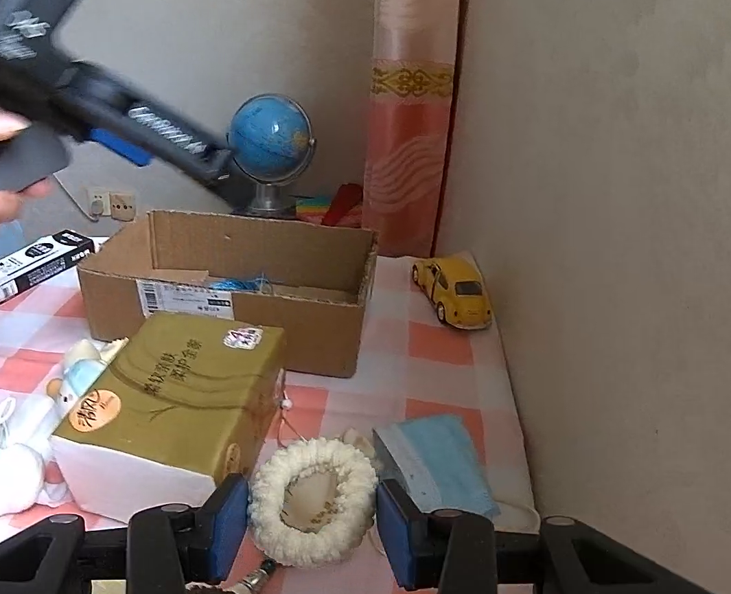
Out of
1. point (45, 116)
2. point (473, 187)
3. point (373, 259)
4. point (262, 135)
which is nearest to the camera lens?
point (45, 116)

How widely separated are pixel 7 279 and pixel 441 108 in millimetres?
746

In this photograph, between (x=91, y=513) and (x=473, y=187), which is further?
(x=473, y=187)

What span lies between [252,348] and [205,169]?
0.388 ft

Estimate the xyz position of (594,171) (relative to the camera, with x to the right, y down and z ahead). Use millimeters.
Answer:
(139, -80, 284)

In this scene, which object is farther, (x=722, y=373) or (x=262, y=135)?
(x=262, y=135)

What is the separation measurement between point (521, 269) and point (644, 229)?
0.207m

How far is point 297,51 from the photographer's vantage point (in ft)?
3.954

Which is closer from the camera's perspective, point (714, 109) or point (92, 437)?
point (714, 109)

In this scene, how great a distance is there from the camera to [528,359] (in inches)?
14.53

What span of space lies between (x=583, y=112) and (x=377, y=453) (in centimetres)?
25.6

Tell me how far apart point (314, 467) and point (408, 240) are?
2.858 ft

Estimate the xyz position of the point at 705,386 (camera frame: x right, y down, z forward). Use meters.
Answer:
(0.127, 0.028, 0.156)

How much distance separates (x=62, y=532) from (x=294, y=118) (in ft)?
3.820

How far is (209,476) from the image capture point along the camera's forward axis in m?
0.212

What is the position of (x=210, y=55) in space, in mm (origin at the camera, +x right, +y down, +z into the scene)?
(-390, -656, 1209)

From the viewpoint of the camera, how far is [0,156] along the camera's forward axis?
0.612 ft

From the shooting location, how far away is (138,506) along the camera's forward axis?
0.230 meters

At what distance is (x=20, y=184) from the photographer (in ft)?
0.653

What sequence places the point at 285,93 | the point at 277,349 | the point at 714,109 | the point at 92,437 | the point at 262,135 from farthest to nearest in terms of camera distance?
the point at 285,93, the point at 262,135, the point at 277,349, the point at 92,437, the point at 714,109

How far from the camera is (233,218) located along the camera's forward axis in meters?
0.466

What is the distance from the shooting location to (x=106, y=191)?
1389 mm

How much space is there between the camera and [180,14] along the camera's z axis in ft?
3.779
